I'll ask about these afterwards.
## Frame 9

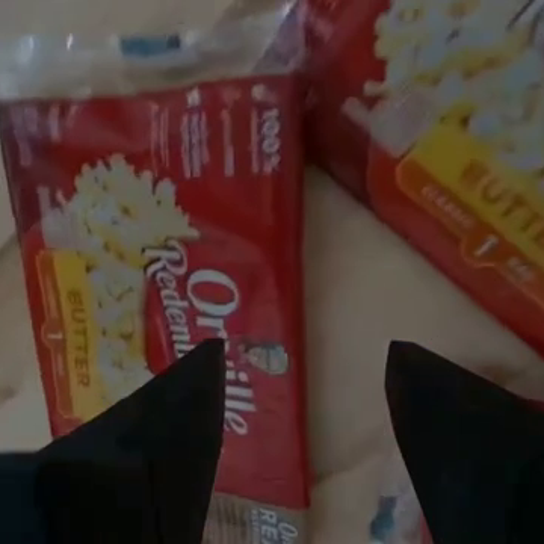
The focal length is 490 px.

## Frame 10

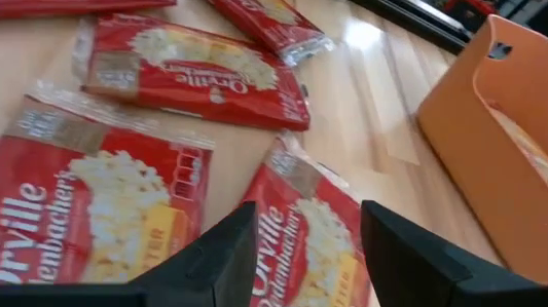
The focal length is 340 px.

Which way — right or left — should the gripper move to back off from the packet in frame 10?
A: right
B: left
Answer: A: right
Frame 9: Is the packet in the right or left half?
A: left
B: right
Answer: A: left
